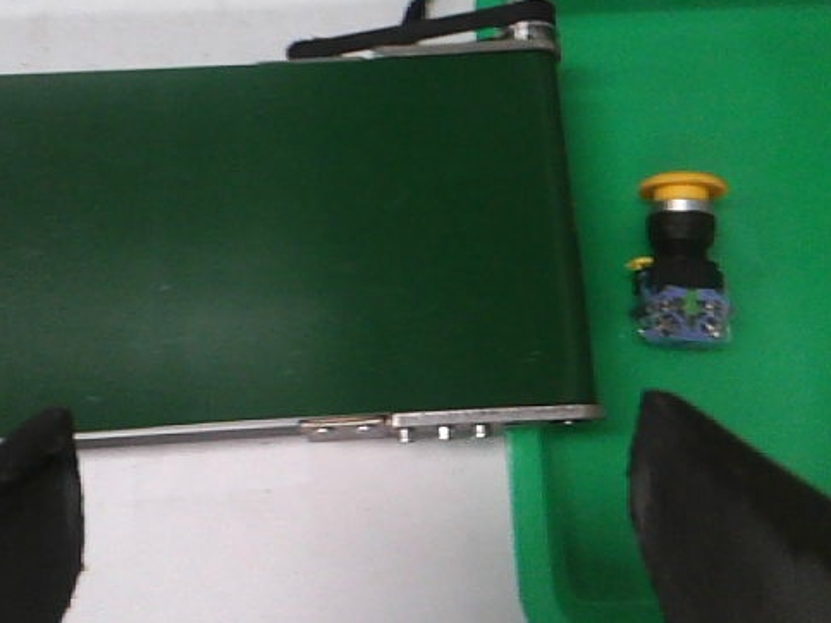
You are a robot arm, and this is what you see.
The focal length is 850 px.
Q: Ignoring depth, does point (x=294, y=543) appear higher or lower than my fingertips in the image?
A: In the image, point (x=294, y=543) appears lower than the fingertips.
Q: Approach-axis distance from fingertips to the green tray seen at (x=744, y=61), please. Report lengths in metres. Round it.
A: Estimated 0.33 m.
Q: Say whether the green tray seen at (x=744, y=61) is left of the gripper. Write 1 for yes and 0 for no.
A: 0
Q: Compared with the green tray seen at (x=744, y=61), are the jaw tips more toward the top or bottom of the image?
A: The jaw tips are nearer the bottom of the image than the green tray seen at (x=744, y=61).
